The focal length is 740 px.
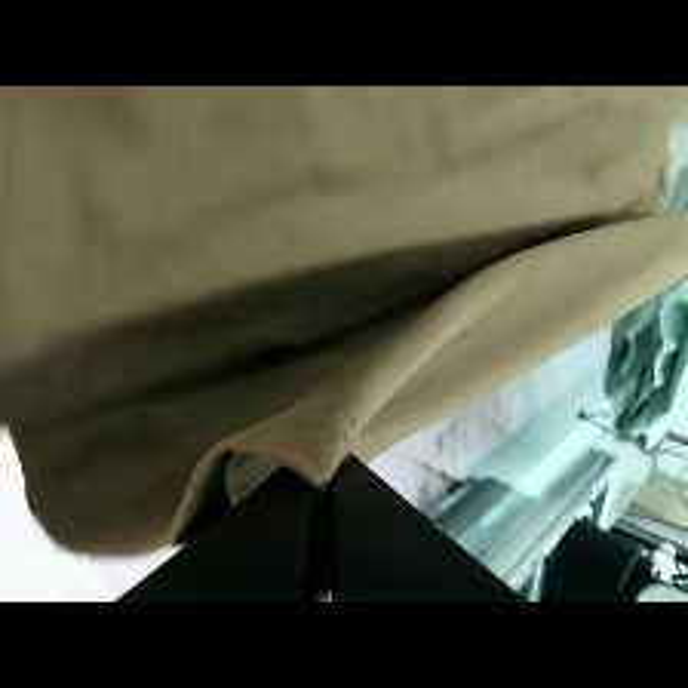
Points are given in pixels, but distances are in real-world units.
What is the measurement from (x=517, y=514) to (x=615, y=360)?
0.252 m

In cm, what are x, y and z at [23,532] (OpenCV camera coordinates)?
(-10.4, 6.2, 25.7)

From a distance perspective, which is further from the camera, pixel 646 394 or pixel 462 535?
pixel 646 394

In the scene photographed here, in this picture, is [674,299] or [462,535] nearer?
[462,535]

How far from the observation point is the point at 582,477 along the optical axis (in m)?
0.849

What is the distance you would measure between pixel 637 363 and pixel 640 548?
238mm

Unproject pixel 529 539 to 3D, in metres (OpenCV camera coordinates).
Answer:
(0.208, 0.183, 0.734)

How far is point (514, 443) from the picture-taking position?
26.30 inches

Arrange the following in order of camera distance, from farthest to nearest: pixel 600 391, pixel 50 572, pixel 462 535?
1. pixel 600 391
2. pixel 462 535
3. pixel 50 572

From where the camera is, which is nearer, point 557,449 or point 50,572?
point 50,572

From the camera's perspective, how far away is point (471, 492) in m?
0.617

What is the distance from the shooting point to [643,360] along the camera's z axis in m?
0.896

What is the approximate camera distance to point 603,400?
83.6cm

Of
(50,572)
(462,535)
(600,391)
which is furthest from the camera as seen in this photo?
(600,391)

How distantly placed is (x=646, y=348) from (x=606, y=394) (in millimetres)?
100

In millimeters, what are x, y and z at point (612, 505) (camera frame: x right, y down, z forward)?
(390, 200, 985)

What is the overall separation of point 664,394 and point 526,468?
1.084ft

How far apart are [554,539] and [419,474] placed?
29.3 cm

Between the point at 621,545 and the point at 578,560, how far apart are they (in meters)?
0.048

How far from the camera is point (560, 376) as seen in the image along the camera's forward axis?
2.337 feet

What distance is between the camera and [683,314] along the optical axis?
2.849 feet

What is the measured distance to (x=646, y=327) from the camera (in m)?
0.878

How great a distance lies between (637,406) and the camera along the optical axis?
936 millimetres
